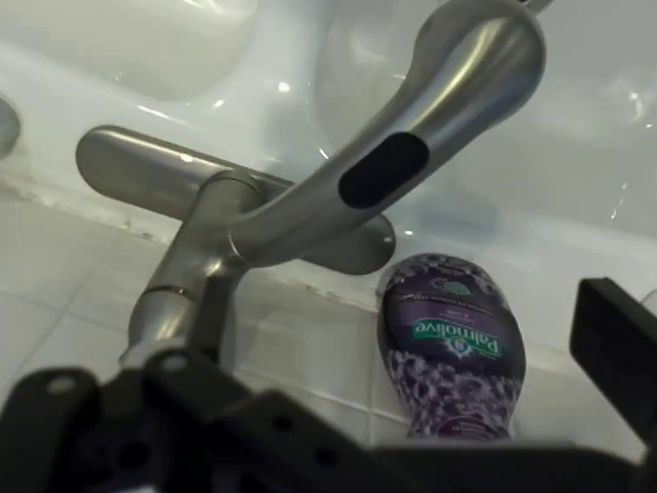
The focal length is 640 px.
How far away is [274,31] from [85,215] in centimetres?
21.9

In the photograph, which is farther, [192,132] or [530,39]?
[192,132]

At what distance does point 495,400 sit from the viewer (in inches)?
15.53

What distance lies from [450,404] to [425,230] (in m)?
0.156

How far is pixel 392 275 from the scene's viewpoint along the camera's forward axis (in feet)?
1.602

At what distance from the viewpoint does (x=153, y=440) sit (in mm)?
113

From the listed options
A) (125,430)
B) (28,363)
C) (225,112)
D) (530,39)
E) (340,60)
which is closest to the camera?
(125,430)

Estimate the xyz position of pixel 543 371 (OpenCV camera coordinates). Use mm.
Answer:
(178, 103, 546)

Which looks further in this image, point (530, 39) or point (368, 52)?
point (368, 52)

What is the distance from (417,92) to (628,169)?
417mm

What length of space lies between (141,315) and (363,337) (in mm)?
202

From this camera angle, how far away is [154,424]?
111 mm

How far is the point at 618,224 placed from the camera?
0.515 m

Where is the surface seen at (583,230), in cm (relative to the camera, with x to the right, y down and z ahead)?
(19.1, -1.2, 49.2)

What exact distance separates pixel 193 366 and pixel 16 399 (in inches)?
1.16

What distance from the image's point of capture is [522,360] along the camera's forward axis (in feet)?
1.448

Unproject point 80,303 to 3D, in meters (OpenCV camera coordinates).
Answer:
(-0.175, 0.040, 0.439)

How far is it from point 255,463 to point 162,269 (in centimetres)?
29.9

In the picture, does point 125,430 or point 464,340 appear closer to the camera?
point 125,430

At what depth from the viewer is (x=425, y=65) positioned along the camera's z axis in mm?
251

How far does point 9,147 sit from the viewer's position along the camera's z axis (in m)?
0.480

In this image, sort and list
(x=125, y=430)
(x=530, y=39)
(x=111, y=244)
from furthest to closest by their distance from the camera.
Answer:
(x=111, y=244), (x=530, y=39), (x=125, y=430)

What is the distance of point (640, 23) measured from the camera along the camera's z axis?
593 millimetres
